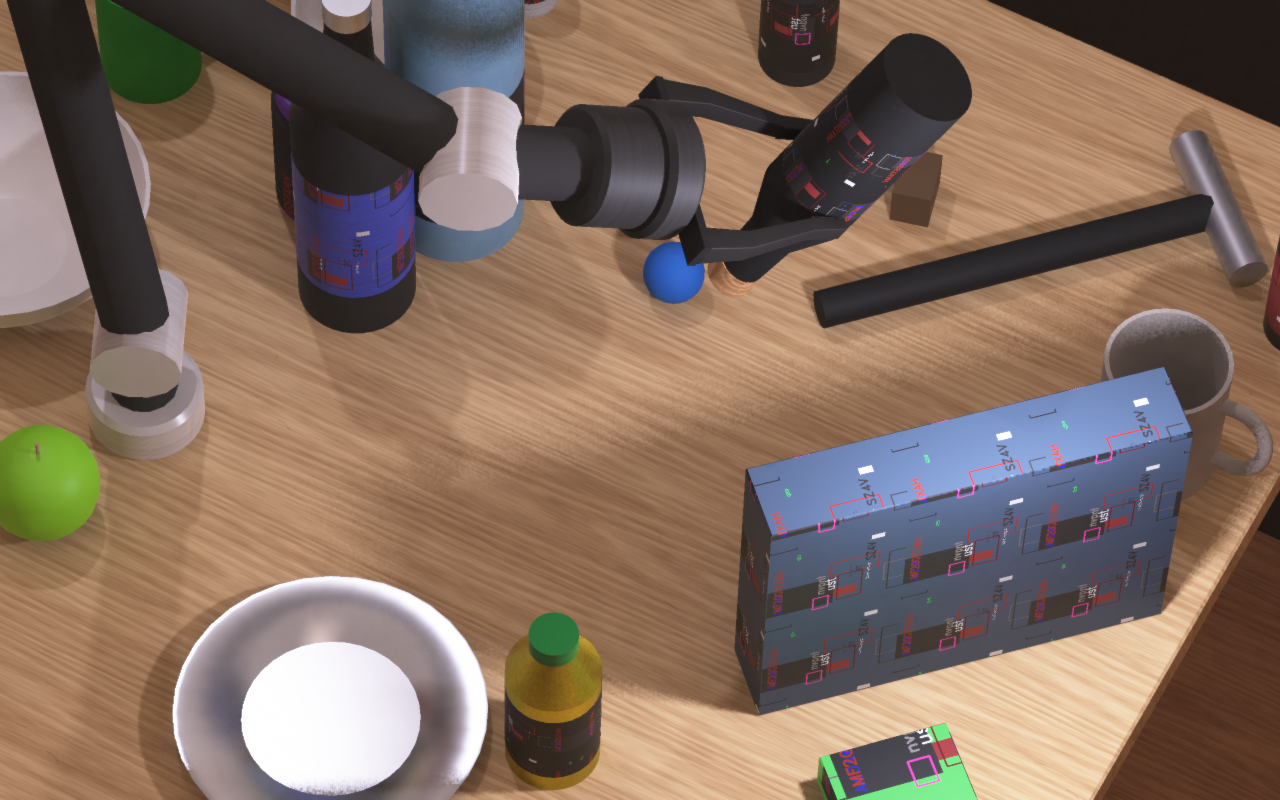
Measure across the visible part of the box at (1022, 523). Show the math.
True span ≈ 27.6 cm
Opposite edges: (738, 595), (1183, 484)
Apparent span = √((1183 - 738)² + (595 - 484)²) = 459 px
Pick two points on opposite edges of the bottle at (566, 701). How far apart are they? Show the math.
True span ≈ 5.7 cm
Opposite edges: (505, 701), (601, 701)
Apparent span = 601 - 505 = 96 px
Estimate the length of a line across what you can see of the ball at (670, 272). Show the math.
True span ≈ 3.9 cm
Opposite edges: (649, 253), (694, 294)
Apparent span = √((694 - 649)² + (294 - 253)²) = 61 px
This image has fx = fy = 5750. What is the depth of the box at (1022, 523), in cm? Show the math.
Depth = focal length × true span / apparent span = 5750 × 27.6 / 459 = 345.8 cm
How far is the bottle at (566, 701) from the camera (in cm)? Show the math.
Depth = focal length × true span / apparent span = 5750 × 5.7 / 96 = 341.4 cm
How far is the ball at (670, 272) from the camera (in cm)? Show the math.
Depth = focal length × true span / apparent span = 5750 × 3.9 / 61 = 367.6 cm
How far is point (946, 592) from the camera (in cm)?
347.1
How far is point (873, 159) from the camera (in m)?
3.347
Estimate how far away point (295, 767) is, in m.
3.495
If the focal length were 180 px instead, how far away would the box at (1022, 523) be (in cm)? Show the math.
Depth = focal length × true span / apparent span = 180 × 27.6 / 459 = 10.8 cm
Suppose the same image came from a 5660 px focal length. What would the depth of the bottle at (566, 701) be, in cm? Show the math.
Depth = focal length × true span / apparent span = 5660 × 5.7 / 96 = 336.1 cm
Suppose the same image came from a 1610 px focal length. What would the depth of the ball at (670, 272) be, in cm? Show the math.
Depth = focal length × true span / apparent span = 1610 × 3.9 / 61 = 102.9 cm
